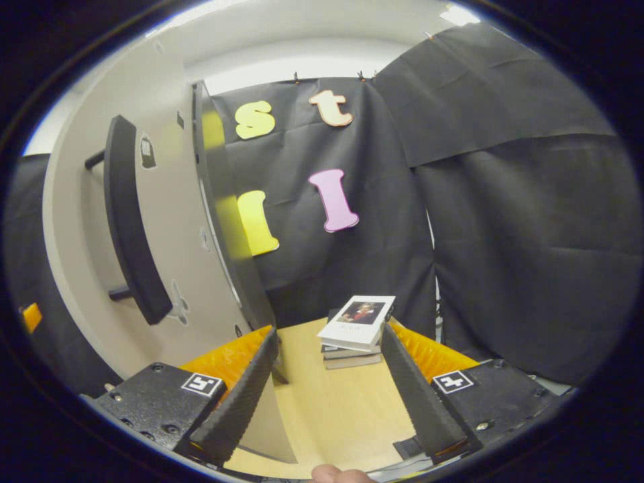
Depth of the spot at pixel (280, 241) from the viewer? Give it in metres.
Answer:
The camera is 0.920 m from the spot at pixel (280, 241).
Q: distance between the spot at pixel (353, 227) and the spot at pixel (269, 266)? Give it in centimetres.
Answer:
Around 42.2 cm.
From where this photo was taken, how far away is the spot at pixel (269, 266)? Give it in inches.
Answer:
Its depth is about 36.1 in.
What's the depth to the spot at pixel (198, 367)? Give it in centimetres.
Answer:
About 7.7 cm.
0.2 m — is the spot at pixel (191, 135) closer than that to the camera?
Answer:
no
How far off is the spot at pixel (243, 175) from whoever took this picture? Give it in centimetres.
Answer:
Maybe 89.0 cm.
